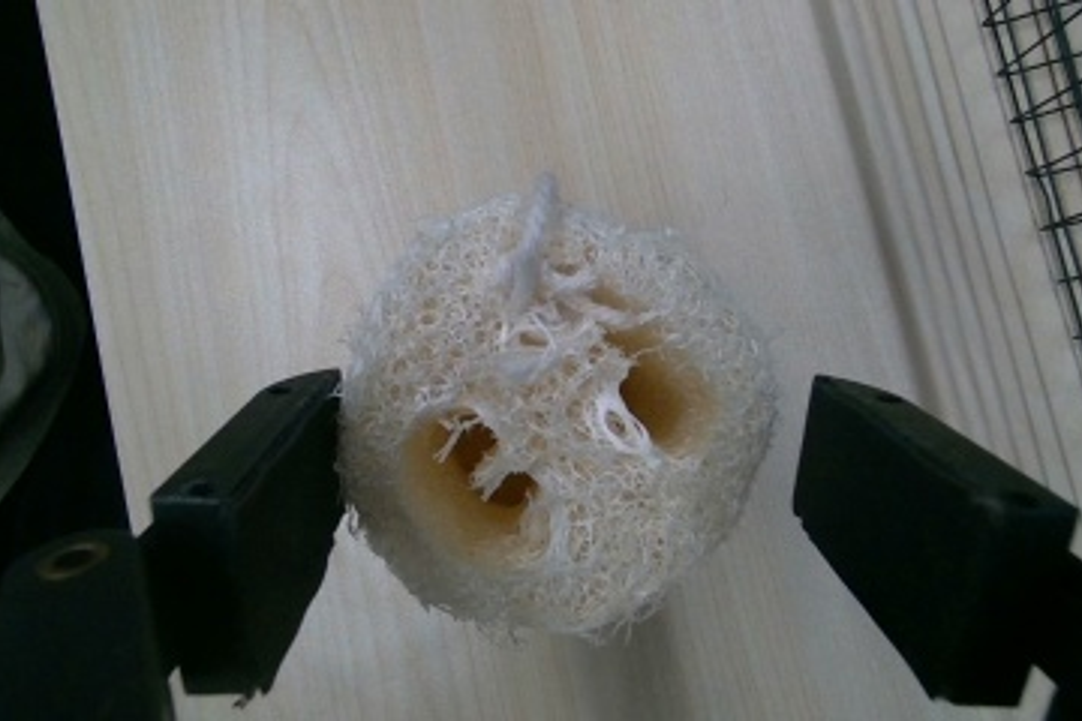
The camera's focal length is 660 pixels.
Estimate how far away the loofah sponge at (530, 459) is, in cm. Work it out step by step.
Actual size ≈ 5.9 cm
Endpoints: (461, 618), (630, 232)
Apparent size = sqrt((630 - 461)^2 + (618 - 232)^2) = 421 px
Depth = focal length * actual size / apparent size = 660 * 5.9 / 421 = 9.2 cm
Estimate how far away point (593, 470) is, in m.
0.090
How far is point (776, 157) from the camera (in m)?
0.165
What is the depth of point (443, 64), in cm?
17.5
